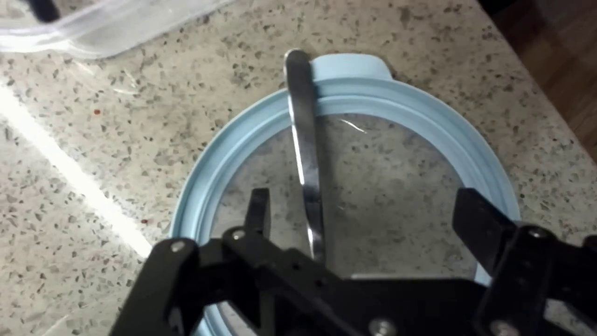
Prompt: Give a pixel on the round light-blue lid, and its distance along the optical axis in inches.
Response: (434,116), 7 inches

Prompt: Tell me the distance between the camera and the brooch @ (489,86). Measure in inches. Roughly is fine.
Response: I can't spot any brooch.

